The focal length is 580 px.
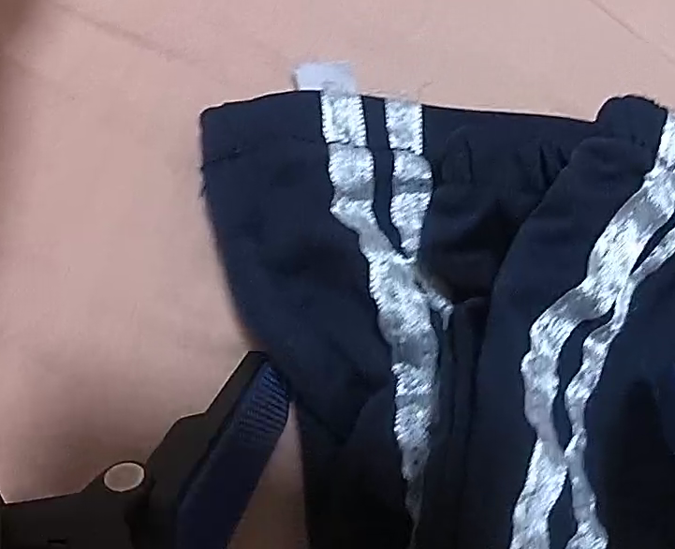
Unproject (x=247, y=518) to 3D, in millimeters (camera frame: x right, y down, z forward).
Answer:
(-19, 47, 105)

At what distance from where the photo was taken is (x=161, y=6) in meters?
0.127

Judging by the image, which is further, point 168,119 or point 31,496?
point 168,119

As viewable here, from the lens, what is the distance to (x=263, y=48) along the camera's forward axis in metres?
0.134

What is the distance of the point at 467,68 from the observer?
0.504 ft

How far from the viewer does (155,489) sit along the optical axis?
77mm

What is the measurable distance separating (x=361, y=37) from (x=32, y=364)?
0.113 metres

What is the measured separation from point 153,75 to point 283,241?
5.1 cm

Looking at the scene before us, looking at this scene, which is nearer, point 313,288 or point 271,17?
point 313,288

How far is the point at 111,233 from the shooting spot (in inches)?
4.40

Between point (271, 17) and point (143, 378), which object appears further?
point (271, 17)

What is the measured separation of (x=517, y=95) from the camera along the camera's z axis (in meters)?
0.157

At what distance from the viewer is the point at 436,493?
3.70 inches

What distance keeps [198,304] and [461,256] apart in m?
0.054

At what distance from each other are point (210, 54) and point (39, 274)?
64mm

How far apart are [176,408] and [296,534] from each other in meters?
0.033

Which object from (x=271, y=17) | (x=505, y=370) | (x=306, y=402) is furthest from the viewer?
(x=271, y=17)

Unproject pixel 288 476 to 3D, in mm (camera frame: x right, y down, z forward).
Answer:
(-11, 40, 110)

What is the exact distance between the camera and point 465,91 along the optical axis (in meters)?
0.151

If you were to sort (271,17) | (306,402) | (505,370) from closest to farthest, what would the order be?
1. (505,370)
2. (306,402)
3. (271,17)

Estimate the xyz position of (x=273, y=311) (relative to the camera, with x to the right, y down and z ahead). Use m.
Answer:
(-0.012, 0.007, 0.112)

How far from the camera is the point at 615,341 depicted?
101 millimetres
